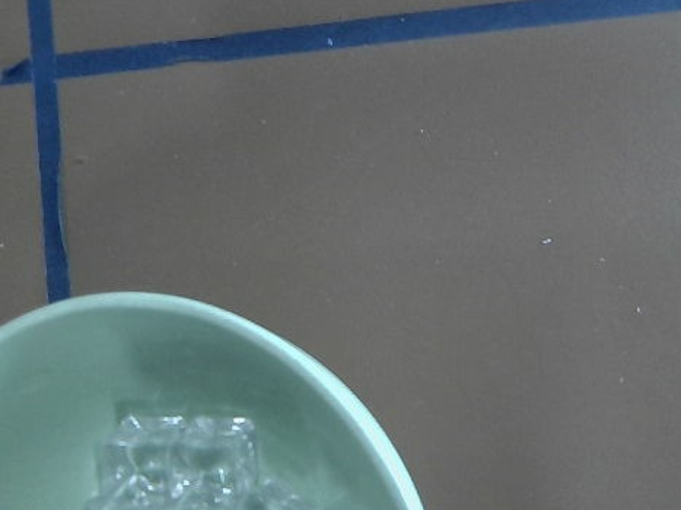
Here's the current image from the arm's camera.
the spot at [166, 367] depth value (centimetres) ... 21
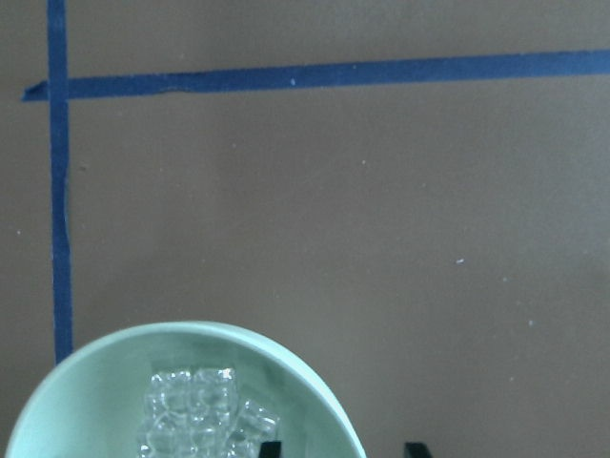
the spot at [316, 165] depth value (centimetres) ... 20
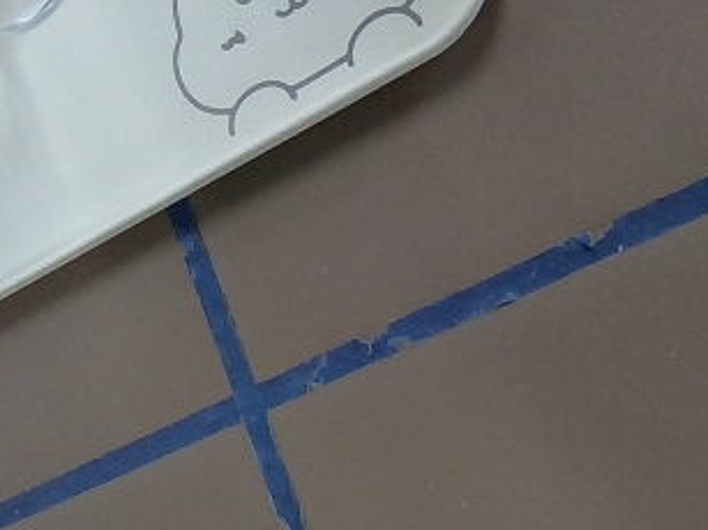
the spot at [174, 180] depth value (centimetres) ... 38
